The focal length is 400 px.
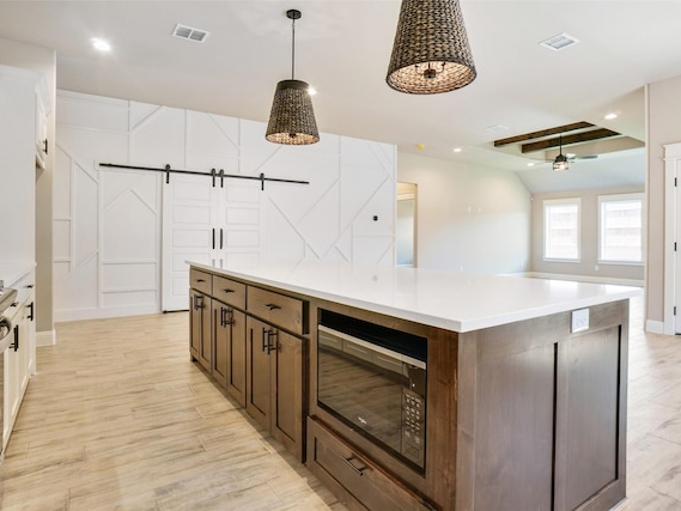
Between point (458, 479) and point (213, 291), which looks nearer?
point (458, 479)

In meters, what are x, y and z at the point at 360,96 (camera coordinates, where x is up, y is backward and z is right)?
(2.07, -5.26, 0.26)

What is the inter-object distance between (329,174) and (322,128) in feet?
2.61

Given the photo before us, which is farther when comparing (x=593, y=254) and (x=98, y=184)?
(x=593, y=254)

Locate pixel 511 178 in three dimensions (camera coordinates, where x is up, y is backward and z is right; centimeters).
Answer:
(206, -1092, 458)

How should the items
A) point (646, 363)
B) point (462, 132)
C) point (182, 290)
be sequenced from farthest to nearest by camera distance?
point (462, 132) → point (182, 290) → point (646, 363)

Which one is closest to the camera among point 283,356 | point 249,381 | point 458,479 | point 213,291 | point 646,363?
point 458,479

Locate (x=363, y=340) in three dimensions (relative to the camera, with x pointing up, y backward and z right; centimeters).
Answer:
(-30, -145, 8)

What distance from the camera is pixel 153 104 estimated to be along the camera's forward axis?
5.51 metres

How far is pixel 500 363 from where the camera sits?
47.3 inches

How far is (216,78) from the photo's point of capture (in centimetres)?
463

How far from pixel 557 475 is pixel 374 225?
6.67 meters

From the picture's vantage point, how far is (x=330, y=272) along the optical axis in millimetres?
2388

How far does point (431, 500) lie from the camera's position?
1.17 metres

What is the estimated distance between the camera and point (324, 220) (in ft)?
23.7

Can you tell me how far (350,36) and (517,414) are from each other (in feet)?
11.5

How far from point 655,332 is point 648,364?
60.5 inches

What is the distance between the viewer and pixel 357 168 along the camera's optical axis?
7614 mm

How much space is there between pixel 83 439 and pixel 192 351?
131cm

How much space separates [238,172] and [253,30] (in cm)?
285

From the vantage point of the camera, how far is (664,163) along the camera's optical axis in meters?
4.64

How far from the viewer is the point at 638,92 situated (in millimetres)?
5049

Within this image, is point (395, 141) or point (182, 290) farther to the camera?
point (395, 141)
